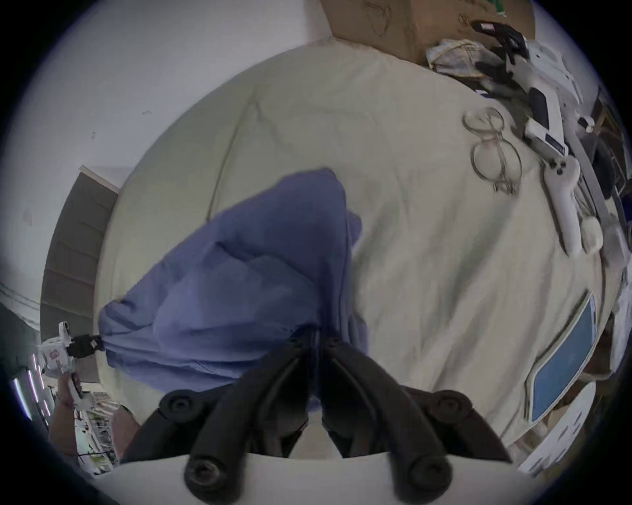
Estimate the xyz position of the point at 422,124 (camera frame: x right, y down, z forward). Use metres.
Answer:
(0.125, -0.151, 0.163)

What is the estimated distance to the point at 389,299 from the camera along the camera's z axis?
0.126 metres

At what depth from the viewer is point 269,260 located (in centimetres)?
16.1

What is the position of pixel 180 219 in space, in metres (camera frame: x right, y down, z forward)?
(-0.207, -0.051, 0.236)

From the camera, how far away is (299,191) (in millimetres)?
171

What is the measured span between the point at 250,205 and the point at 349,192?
0.101m

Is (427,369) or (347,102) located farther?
(347,102)

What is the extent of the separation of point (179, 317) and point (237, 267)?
4.18 inches

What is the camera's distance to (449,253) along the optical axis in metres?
0.121

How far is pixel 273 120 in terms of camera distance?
9.46 inches

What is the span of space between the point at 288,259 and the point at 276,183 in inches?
3.42

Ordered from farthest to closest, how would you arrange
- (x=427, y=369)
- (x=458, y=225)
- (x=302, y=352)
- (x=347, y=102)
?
(x=347, y=102) → (x=458, y=225) → (x=427, y=369) → (x=302, y=352)

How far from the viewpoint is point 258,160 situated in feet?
0.701

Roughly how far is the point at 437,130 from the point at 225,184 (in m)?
0.272

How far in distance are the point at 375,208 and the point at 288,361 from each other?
13.1 centimetres

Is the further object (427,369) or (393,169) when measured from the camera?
(393,169)

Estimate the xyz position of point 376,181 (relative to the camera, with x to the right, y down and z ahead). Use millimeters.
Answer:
(56, -65, 157)

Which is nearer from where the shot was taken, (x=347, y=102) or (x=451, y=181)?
(x=451, y=181)

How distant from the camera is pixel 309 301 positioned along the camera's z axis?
0.454 ft

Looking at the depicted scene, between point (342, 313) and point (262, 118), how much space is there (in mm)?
317

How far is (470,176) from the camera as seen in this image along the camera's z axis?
0.131 meters

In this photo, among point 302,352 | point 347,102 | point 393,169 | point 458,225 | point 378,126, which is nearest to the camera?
point 302,352

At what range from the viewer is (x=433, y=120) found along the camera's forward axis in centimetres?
16.0
